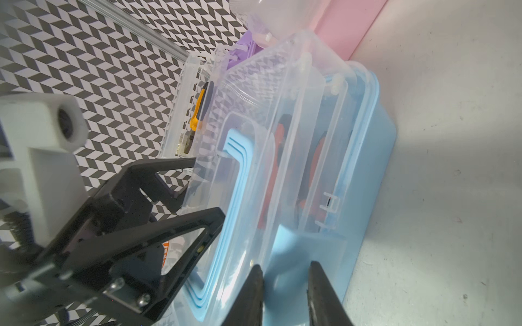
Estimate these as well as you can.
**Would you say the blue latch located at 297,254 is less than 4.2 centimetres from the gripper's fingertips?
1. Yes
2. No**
1.

